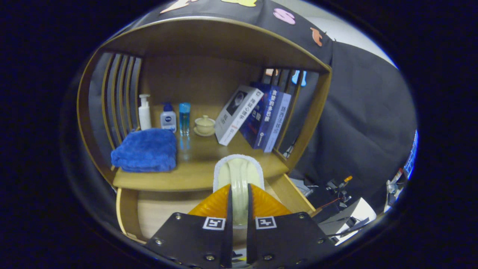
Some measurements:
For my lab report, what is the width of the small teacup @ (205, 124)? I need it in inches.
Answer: My estimate is 2.6in.
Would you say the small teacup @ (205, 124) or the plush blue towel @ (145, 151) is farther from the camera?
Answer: I think the small teacup.
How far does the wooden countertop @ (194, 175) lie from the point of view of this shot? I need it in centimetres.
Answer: Depth: 27.5cm.
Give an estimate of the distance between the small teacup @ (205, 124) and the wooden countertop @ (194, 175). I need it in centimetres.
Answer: My estimate is 21.4cm.
